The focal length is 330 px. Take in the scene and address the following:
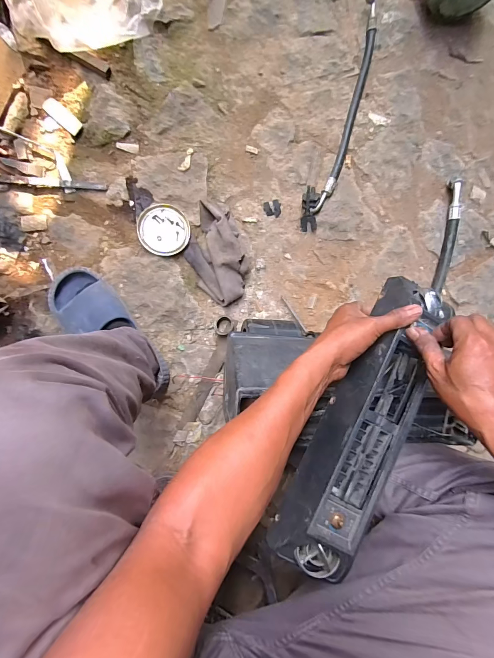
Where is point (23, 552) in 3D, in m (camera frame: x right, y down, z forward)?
(-0.121, 0.121, 0.176)

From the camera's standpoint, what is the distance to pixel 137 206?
2.232 ft

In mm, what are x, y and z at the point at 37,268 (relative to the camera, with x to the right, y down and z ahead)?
(-420, -122, 656)

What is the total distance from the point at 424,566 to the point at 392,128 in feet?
2.771

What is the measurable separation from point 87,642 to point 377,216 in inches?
32.47

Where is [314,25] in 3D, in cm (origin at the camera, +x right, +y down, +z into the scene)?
(14.5, -65.0, 69.9)

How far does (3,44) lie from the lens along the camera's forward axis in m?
0.582

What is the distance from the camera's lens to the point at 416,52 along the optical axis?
768 millimetres

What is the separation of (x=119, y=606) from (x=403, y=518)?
333mm

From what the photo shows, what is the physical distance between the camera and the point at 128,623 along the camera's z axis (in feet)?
0.633

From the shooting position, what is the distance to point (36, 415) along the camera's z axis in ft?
0.607

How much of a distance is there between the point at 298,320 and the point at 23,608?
64.0cm

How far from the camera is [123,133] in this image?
0.667 m

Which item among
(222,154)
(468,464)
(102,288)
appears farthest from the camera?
(222,154)

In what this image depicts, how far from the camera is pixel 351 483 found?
0.377 m

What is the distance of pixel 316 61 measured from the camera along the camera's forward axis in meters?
0.723

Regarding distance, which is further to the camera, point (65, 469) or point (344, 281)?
point (344, 281)

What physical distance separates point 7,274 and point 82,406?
589 mm

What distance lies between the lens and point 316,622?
14.21 inches

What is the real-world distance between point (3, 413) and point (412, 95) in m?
0.985

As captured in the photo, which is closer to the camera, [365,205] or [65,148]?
[65,148]

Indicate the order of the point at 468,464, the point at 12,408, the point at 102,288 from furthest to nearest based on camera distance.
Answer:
the point at 102,288, the point at 468,464, the point at 12,408
